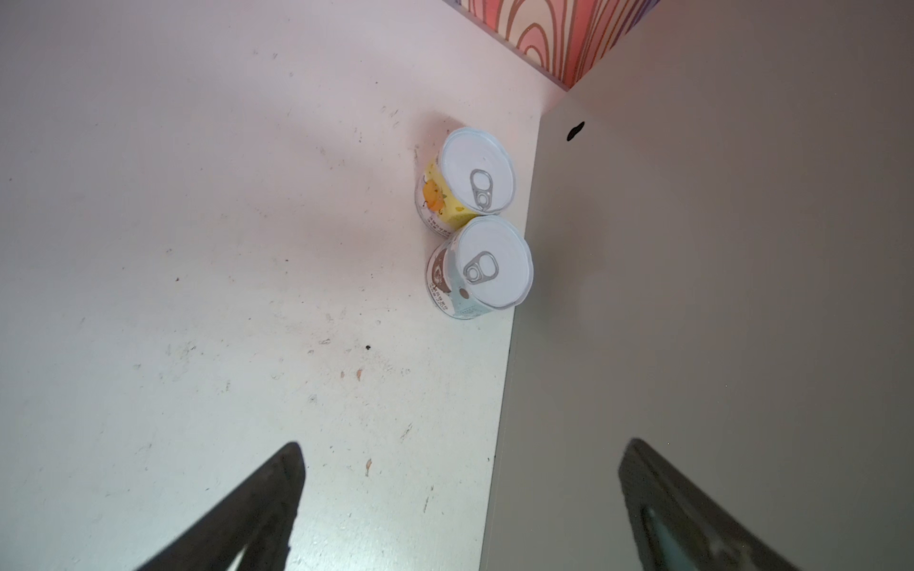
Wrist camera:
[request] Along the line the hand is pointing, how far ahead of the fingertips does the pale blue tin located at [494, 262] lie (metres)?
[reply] 0.176 metres
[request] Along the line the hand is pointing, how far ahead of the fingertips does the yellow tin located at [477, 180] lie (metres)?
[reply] 0.215 metres
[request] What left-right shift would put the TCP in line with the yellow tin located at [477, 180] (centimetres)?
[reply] right by 1.8 centimetres
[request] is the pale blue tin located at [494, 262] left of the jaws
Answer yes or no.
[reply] no
